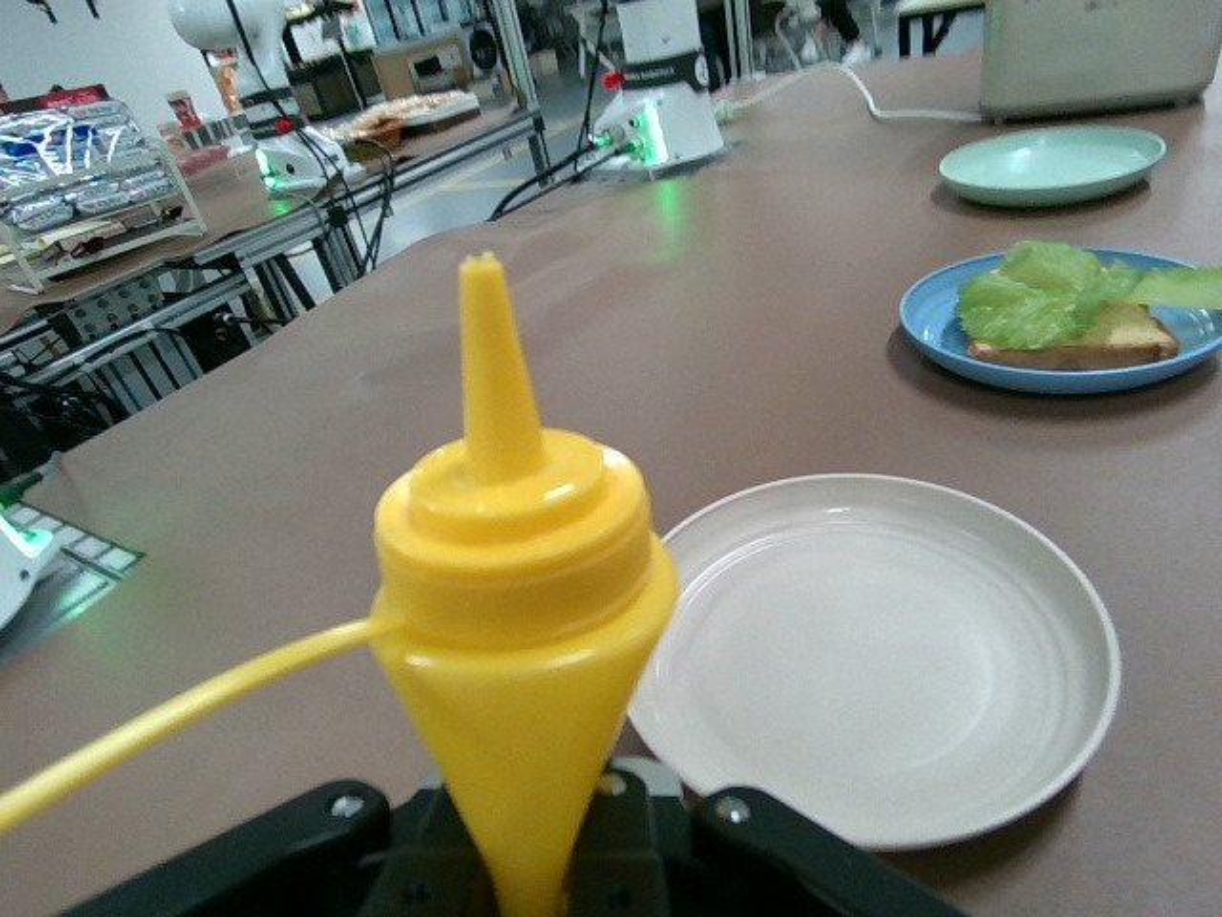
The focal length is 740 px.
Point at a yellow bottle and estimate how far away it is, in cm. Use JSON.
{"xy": [527, 574], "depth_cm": 9.5}
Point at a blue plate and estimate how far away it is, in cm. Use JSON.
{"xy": [927, 306], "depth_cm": 54.3}
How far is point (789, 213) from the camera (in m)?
0.831
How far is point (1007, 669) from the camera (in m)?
0.295
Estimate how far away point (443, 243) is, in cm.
101.0
